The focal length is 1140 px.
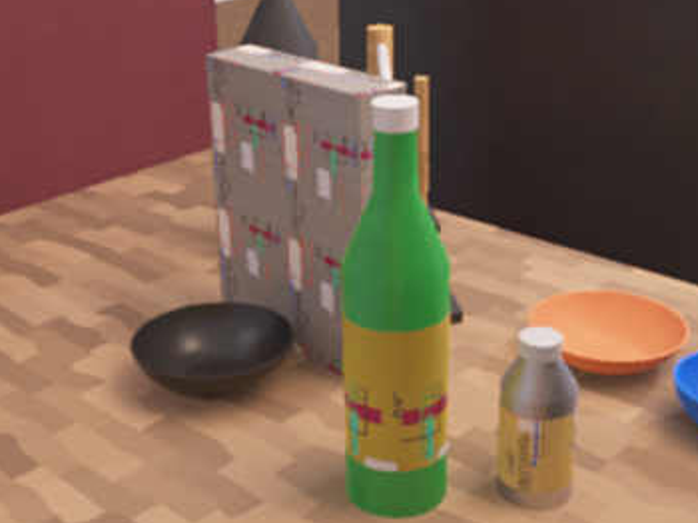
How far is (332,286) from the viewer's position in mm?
994

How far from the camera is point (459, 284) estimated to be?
1.196 metres

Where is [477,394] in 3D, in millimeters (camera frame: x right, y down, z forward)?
(111, 114, 990)

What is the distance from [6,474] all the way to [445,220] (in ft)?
2.106

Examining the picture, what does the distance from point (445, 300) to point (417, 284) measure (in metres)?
0.034

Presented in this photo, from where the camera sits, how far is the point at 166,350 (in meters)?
1.038

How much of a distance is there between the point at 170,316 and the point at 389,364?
1.089 feet

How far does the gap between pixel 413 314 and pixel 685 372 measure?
0.306m

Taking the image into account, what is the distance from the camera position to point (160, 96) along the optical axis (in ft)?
5.055

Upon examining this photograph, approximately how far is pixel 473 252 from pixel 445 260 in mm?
498

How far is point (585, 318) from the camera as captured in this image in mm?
1090

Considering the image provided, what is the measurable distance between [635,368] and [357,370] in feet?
0.994

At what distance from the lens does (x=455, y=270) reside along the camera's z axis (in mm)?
1228

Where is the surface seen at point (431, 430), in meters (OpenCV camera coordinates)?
(0.059, 0.119, 0.812)

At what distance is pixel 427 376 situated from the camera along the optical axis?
0.792 metres

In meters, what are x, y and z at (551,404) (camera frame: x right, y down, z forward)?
(0.142, 0.100, 0.802)

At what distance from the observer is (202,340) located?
3.476ft

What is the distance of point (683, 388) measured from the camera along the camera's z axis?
0.911 metres
